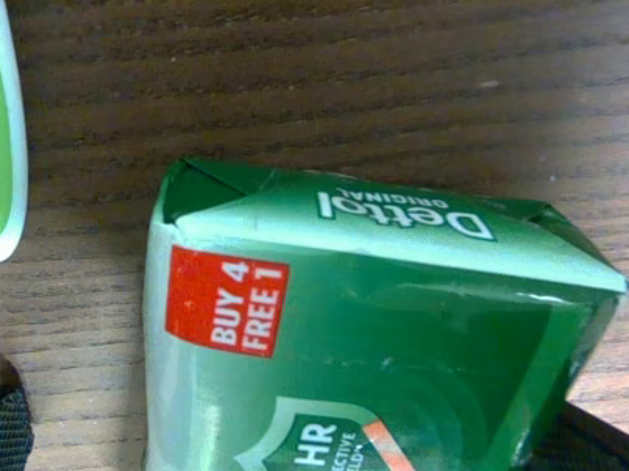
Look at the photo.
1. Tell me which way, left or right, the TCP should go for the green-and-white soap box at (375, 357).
right
